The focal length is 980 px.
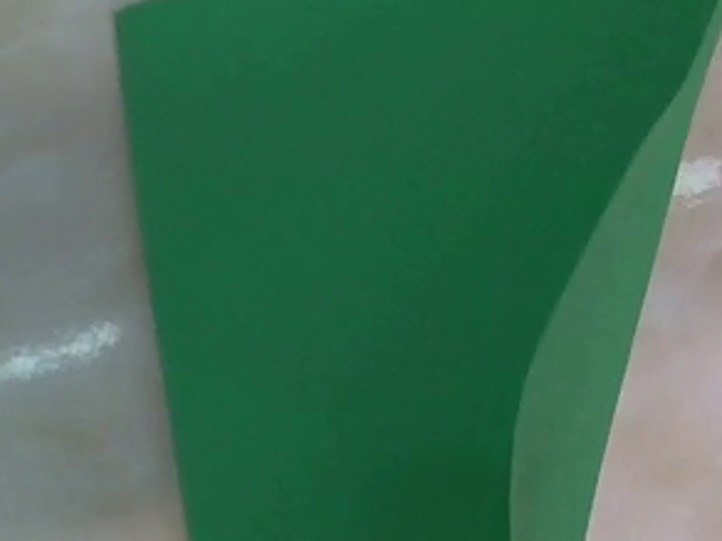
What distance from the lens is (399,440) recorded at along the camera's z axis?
0.142m

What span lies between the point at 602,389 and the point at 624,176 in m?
0.033

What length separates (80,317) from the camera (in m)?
0.137

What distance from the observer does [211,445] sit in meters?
0.139

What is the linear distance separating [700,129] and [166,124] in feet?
0.260

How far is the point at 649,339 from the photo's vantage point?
14.8cm

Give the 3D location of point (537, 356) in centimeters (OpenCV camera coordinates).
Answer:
(2.7, 1.3, 14.5)

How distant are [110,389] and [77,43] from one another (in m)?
0.046

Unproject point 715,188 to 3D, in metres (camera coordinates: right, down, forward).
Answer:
(0.056, -0.013, 0.149)

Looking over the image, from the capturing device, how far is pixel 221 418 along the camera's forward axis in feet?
0.456

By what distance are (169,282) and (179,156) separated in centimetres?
1.7

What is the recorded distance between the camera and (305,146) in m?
0.140

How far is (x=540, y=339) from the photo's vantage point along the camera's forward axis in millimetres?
145

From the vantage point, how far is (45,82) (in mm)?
136

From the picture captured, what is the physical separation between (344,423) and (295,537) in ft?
0.058

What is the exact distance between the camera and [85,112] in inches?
5.40

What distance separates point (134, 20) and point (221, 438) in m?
0.057

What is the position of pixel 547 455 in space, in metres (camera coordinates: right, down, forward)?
(0.029, 0.028, 0.146)
